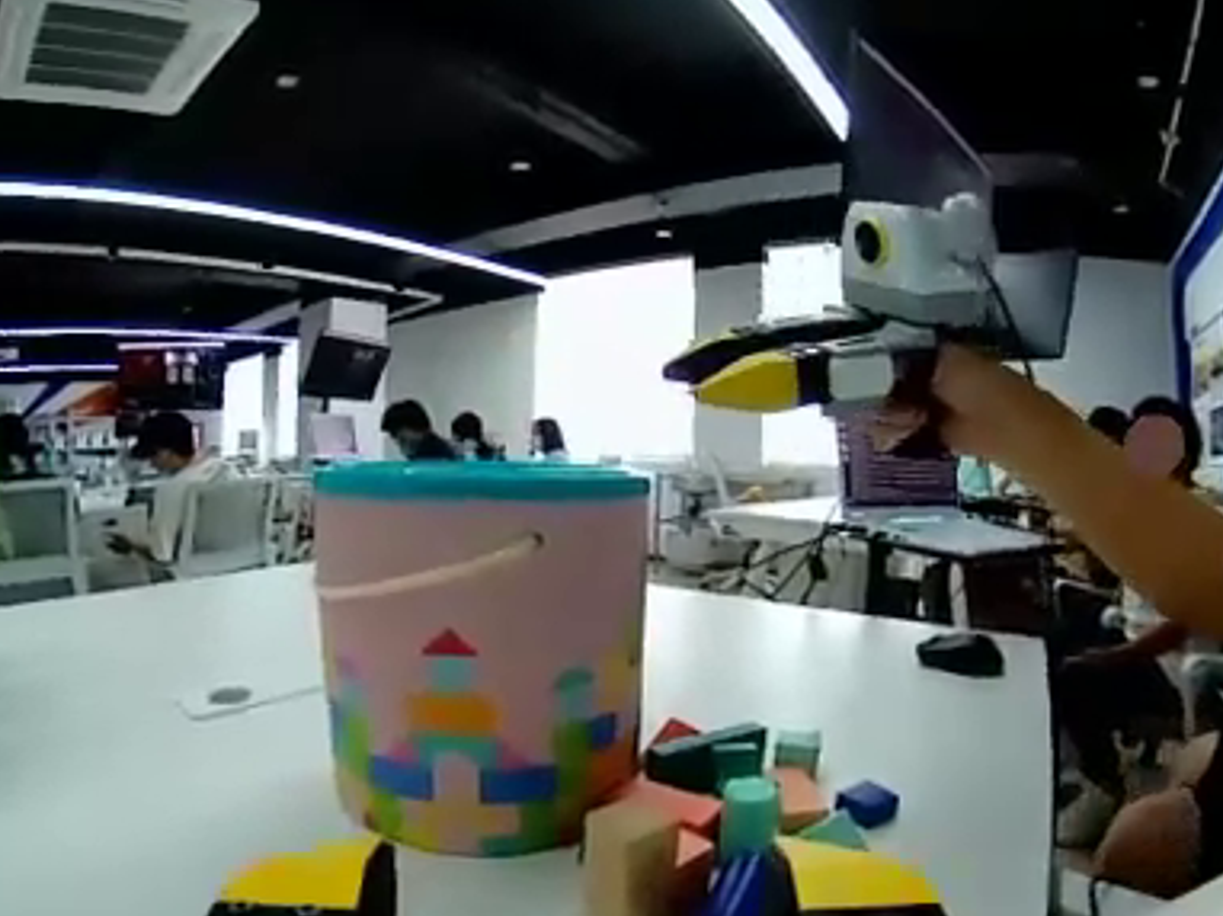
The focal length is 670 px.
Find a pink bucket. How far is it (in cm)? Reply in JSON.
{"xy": [475, 584], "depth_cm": 31.1}
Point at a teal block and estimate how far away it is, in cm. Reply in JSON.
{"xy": [747, 799], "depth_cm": 31.3}
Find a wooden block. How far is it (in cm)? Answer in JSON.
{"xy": [632, 840], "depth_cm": 25.6}
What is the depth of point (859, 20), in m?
1.943
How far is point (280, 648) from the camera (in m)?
0.681
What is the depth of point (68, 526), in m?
2.124
